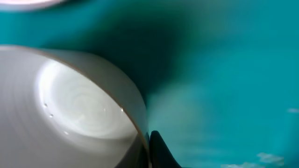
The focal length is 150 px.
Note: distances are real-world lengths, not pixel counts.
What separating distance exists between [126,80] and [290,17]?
111mm

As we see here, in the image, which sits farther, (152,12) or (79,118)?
(79,118)

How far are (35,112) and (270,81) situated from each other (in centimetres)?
18.7

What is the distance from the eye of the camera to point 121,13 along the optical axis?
0.322 feet

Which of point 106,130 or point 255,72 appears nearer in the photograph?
point 255,72

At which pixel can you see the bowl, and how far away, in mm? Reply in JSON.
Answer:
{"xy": [70, 107], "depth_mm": 131}

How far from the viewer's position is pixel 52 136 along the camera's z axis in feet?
0.440

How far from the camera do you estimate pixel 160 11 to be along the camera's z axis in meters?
0.096

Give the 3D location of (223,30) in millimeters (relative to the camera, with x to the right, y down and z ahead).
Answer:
(48, -34, 97)

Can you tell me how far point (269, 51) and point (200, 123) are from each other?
0.071m

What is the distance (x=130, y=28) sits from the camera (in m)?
0.101

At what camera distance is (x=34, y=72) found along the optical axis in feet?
0.393

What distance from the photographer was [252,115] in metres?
0.118

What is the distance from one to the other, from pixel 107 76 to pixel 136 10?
0.047 meters

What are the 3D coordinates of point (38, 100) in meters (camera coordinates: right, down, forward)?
(-0.094, 0.015, 0.129)

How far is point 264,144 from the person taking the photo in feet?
0.422

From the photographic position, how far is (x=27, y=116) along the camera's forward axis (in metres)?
0.125
